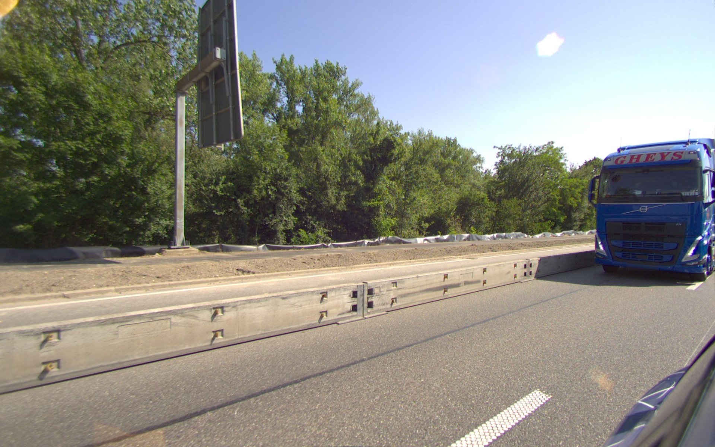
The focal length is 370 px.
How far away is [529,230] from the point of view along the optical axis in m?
36.4

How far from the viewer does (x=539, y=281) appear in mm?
9257

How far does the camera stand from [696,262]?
30.4 ft

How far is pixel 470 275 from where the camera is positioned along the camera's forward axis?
7.74 m

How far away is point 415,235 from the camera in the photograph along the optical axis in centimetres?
2516

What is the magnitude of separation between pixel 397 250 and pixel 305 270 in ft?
18.8

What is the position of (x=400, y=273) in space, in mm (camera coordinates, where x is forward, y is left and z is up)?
(10335, -1346, -1475)

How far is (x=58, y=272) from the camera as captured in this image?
7.92 m

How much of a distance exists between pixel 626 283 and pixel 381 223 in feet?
41.6

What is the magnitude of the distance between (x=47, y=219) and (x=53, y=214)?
58 cm

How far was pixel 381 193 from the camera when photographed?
20.5 m

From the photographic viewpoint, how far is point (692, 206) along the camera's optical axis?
936cm

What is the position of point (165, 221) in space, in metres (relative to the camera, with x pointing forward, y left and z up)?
(14.59, 7.39, -0.07)

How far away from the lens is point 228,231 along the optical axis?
17.0 metres

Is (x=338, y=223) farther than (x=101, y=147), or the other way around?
(x=338, y=223)

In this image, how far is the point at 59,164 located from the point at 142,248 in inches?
164

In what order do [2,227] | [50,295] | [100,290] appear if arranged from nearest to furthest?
[50,295]
[100,290]
[2,227]

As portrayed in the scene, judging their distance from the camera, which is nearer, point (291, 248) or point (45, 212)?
point (45, 212)

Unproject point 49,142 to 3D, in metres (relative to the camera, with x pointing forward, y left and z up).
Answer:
(11.69, 9.59, 2.32)

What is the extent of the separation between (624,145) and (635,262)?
144 inches

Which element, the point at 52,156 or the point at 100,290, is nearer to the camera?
the point at 100,290

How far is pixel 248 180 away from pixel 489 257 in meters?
10.6

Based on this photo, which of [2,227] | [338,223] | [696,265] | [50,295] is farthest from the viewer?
[338,223]
